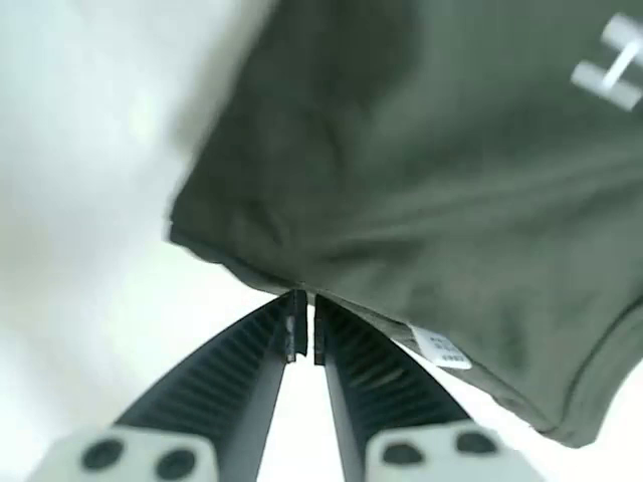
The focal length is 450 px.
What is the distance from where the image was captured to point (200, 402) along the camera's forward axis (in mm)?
89

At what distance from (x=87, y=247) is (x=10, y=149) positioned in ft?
0.140

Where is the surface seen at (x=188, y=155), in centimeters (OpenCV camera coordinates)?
(-5.1, -3.0, 16.0)

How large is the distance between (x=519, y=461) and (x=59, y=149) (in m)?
0.167

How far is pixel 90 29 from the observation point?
0.471 ft

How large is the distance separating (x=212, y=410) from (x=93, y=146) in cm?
11.4

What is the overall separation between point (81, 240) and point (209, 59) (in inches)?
3.32

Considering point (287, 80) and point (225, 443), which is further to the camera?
point (287, 80)

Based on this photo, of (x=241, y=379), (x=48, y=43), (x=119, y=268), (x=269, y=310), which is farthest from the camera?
(x=119, y=268)

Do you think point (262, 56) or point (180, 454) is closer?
point (180, 454)

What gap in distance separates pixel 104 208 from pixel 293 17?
0.314 ft

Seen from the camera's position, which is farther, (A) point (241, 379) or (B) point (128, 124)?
(B) point (128, 124)

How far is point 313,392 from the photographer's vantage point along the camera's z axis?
0.198 m

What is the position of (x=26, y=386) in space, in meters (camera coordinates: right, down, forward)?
(-0.133, 0.063, 0.197)

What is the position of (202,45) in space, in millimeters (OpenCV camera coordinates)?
(-42, -63, 146)

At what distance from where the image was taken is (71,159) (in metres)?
0.160

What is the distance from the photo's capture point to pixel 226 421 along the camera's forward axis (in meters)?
0.085

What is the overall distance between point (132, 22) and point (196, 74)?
0.95 inches

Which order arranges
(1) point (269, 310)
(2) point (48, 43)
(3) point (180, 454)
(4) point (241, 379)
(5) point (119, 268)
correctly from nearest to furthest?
(3) point (180, 454) < (4) point (241, 379) < (1) point (269, 310) < (2) point (48, 43) < (5) point (119, 268)

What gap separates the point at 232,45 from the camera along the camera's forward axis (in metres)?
0.146

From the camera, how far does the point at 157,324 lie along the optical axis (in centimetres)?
18.6

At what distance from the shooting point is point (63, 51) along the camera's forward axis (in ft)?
0.480

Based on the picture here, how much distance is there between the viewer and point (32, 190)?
0.541 ft
